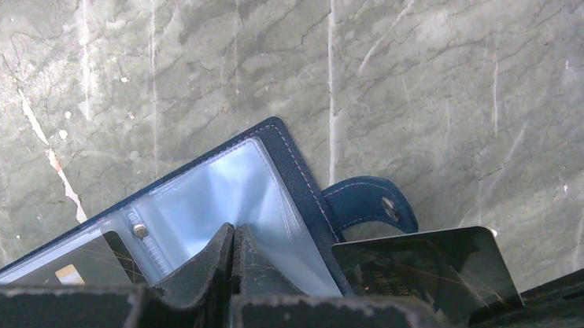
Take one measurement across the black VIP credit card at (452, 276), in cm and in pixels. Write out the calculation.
Actual span ≈ 5.6 cm
Edges: (353, 289), (507, 269)
Apparent span = √((507 − 353)² + (289 − 269)²) = 155 px
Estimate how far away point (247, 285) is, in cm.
8.1
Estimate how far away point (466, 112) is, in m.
0.154
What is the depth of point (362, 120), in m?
0.152
